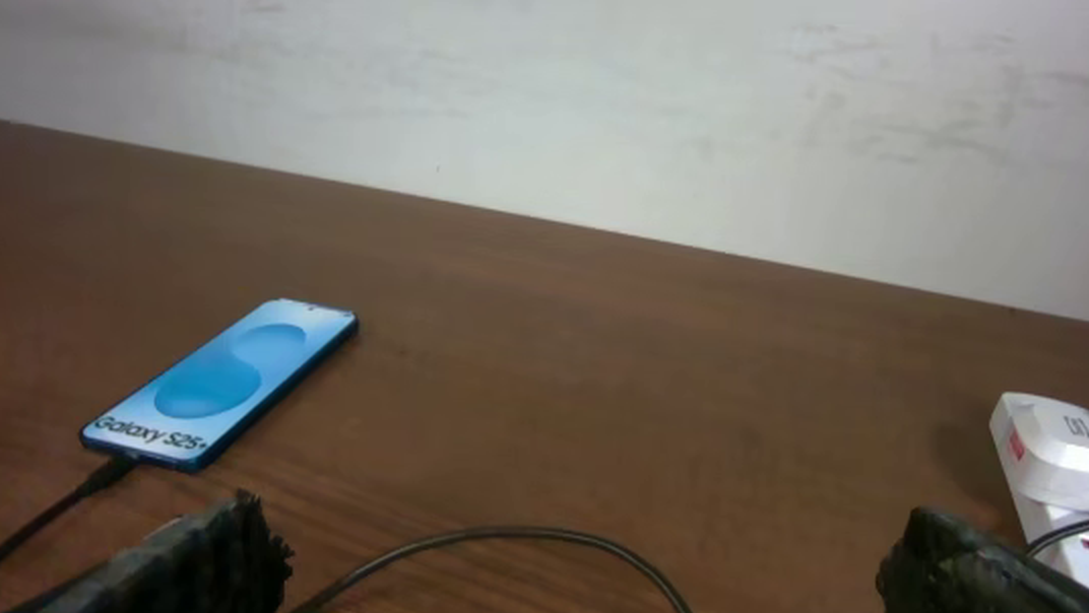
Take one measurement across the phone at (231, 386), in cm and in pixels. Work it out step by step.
Physical span ~ 15.6 cm
Edge pixels: (133, 454), (342, 310)
Span in pixels = sqrt((342 - 133)**2 + (454 - 310)**2) = 254 px
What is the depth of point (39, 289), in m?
0.483
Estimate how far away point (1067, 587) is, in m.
0.066
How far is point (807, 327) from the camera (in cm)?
51.2
